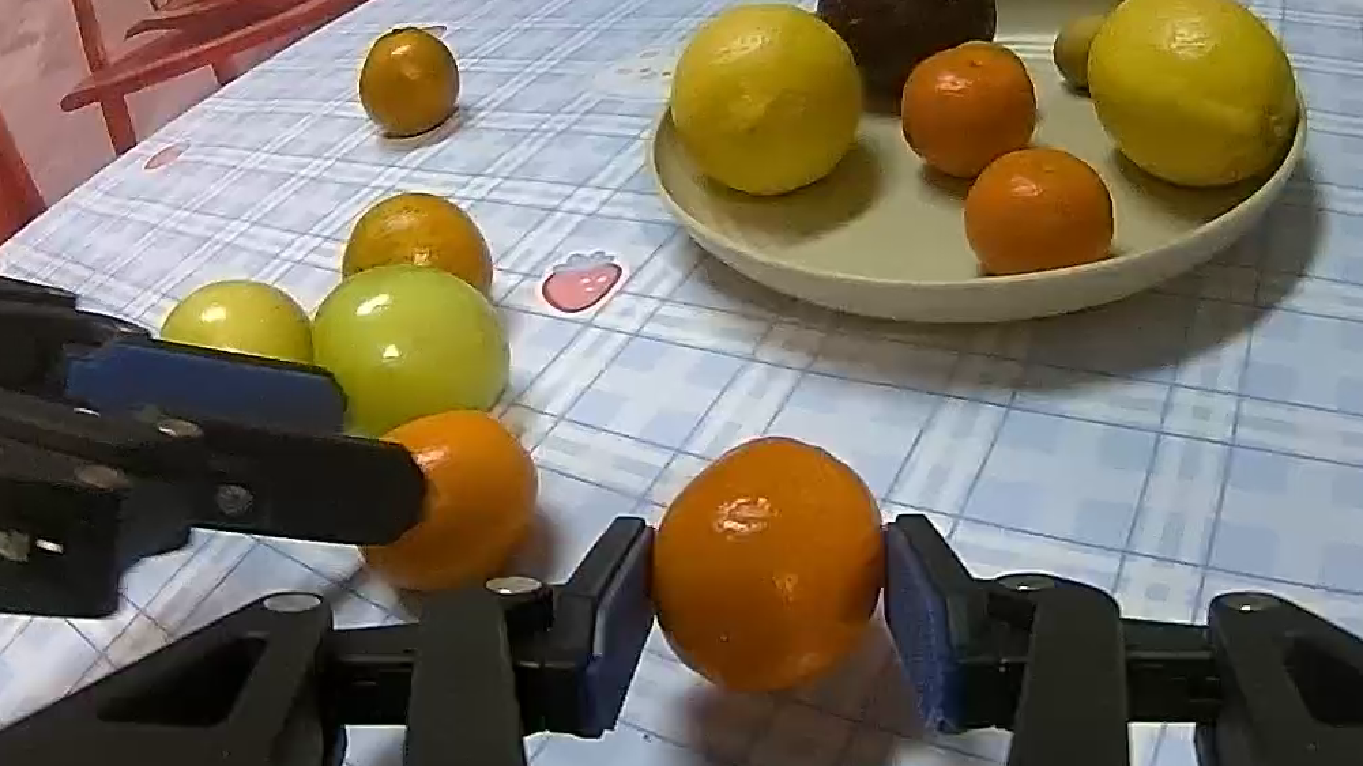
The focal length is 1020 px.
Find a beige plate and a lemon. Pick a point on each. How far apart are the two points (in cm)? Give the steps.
Beige plate: at (873, 241), depth ≈ 28.0 cm
Lemon: at (767, 87), depth ≈ 27.6 cm
Difference across the image ≈ 5.1 cm
Depth difference = 28.0 - 27.6 = 0.4 cm
Straight-line distance = √(difference across the image² + depth difference²) = √(5.1² + 0.4²) = 5.1 cm
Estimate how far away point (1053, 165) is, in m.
0.240
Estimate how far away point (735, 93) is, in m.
0.276
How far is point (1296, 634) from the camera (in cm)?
7.6
